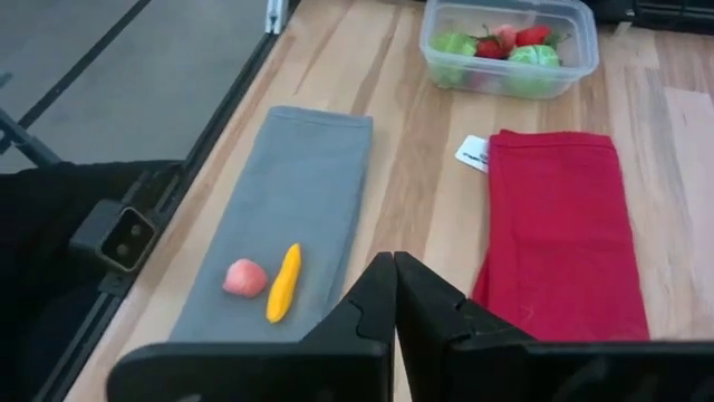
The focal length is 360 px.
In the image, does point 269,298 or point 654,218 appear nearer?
point 269,298

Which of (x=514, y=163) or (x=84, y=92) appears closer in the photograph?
(x=514, y=163)

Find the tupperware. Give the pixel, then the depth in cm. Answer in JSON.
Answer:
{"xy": [508, 47], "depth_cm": 39.5}

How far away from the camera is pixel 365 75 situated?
1.380ft

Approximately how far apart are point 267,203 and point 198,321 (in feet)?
0.368

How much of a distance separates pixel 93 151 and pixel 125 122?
6.90 inches

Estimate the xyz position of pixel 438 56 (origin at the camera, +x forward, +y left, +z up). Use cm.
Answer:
(35.7, -8.0, 14.5)

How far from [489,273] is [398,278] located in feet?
0.730

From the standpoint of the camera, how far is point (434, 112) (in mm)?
388

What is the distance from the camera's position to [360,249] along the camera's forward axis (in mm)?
312

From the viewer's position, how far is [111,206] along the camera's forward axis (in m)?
0.279

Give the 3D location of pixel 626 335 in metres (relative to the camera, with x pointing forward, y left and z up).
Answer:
(0.261, -0.195, -0.097)

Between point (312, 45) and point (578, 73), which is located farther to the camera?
point (312, 45)

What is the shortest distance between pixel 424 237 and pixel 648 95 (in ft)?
1.002

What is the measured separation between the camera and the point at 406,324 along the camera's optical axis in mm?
85

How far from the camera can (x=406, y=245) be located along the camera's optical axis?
31.2 cm

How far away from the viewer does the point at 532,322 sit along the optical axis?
268 millimetres

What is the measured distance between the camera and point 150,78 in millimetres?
1670
